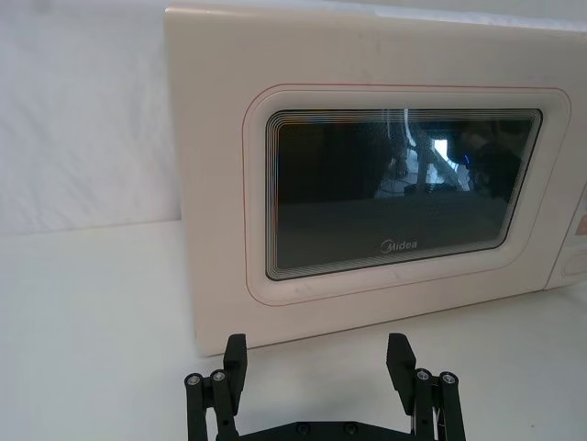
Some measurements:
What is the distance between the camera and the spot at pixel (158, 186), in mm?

509 mm

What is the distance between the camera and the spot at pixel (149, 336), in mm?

337 mm

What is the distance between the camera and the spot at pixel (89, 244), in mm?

465 mm

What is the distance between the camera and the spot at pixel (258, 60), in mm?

195 mm

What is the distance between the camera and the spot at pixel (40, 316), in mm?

348 mm

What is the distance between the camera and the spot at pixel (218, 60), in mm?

189 mm

